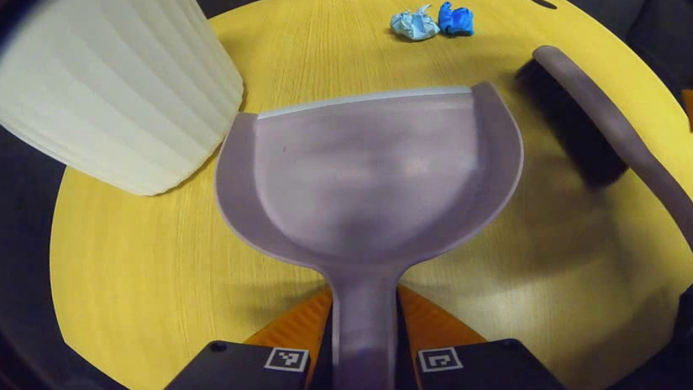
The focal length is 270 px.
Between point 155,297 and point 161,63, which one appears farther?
point 155,297

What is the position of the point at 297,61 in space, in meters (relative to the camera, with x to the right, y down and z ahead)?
(-0.058, -0.172, 0.269)

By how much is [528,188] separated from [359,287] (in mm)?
147

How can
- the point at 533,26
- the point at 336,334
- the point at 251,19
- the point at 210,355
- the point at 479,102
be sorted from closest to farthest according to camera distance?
the point at 210,355
the point at 336,334
the point at 479,102
the point at 533,26
the point at 251,19

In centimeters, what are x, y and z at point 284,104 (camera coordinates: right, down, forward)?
(-6.1, -9.9, 24.3)

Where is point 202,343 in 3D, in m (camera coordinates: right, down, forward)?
(-0.121, 0.138, 0.166)

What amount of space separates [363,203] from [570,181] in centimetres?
16.9

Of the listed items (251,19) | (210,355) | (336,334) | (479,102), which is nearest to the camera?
(210,355)

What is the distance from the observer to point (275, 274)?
0.18 m

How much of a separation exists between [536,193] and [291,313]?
0.18 m

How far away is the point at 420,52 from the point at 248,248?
273mm

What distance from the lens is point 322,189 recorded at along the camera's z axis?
0.606 ft

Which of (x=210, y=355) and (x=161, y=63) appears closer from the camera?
(x=210, y=355)

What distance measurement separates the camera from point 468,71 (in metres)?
0.22

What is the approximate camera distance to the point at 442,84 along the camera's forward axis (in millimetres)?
220

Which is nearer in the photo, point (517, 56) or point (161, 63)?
point (161, 63)

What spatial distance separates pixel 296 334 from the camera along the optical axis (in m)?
0.10

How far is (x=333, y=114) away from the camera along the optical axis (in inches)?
7.65

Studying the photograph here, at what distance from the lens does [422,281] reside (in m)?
0.16

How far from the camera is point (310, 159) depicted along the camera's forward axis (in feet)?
0.63

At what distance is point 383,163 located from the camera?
182 mm

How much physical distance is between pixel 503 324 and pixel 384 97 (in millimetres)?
198

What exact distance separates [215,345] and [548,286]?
196 mm
